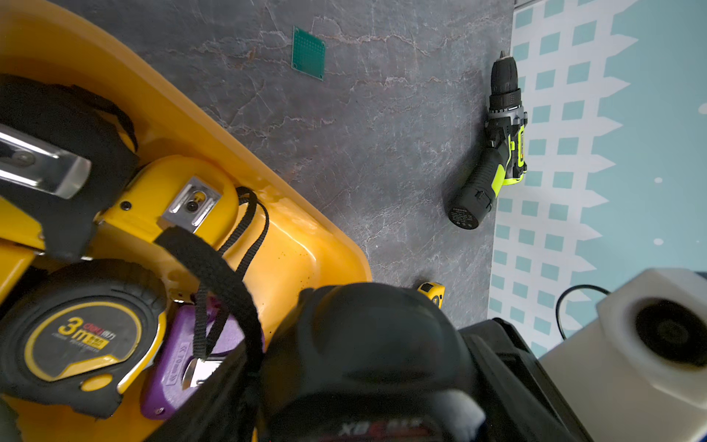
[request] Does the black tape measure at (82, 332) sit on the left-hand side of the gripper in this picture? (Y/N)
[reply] Y
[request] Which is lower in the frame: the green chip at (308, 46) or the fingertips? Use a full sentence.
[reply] The fingertips are lower in the frame.
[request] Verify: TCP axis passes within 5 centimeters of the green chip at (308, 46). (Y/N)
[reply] N
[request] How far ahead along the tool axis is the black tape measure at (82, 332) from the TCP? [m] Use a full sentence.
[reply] Depth-wise, along the approach, the black tape measure at (82, 332) lies in front of the fingers by 0.020 meters.
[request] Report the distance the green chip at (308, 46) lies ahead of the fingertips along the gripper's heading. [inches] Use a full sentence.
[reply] Depth-wise, along the approach, the green chip at (308, 46) lies in front of the fingers by 7.3 inches.
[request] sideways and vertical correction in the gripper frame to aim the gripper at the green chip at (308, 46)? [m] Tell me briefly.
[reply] Go 0.040 meters left and 0.113 meters up.
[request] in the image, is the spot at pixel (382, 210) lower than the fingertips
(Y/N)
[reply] N.
